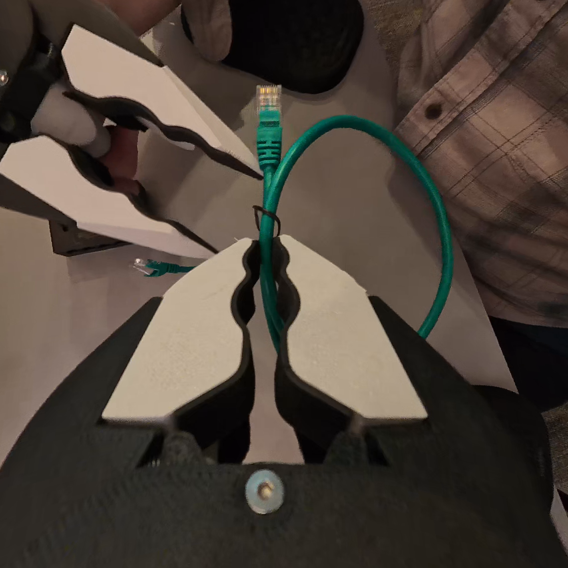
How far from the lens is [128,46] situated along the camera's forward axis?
0.429 ft

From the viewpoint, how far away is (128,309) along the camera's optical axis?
29.8 cm

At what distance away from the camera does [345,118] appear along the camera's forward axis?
0.515ft

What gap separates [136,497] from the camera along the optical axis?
0.05 meters

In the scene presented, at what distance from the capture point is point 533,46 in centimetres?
21.8

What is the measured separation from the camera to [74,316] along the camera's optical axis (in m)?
0.29

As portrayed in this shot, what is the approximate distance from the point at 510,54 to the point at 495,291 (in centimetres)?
22.9

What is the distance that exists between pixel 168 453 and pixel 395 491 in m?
0.04

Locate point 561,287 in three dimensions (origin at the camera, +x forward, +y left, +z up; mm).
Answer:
(305, -249, -2)

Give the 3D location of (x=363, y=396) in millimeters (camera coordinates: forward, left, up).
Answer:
(69, -16, -23)

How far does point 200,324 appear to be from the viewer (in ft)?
0.28

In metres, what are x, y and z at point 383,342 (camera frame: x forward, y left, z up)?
(0.081, -0.024, -0.014)

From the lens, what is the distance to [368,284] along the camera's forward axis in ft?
1.07

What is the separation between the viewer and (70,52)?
0.422ft
